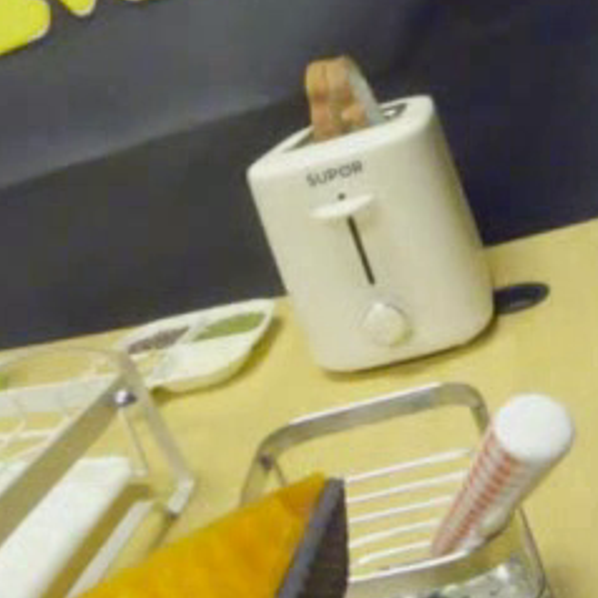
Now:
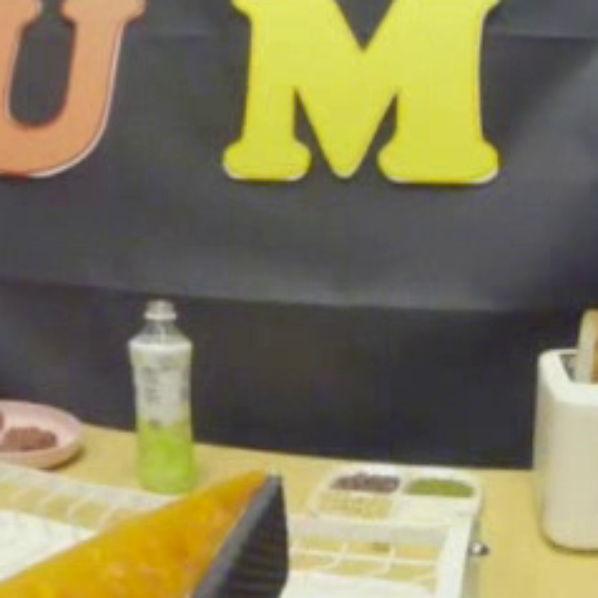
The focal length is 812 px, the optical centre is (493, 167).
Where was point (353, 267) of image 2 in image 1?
[123, 106]
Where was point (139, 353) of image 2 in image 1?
out of view
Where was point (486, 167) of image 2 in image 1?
out of view
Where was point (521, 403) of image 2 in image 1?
hidden
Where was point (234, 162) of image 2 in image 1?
out of view
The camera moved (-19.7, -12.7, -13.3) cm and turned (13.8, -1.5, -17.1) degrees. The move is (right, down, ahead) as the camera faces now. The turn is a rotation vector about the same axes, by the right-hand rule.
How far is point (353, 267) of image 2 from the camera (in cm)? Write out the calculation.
Match in image 1: (123, 106)
Lens distortion: too large to triangulate
Depth ~ 94.8 cm
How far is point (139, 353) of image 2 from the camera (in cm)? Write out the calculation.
Match in image 1: out of view, so can't triangulate
Depth ~ 67.4 cm
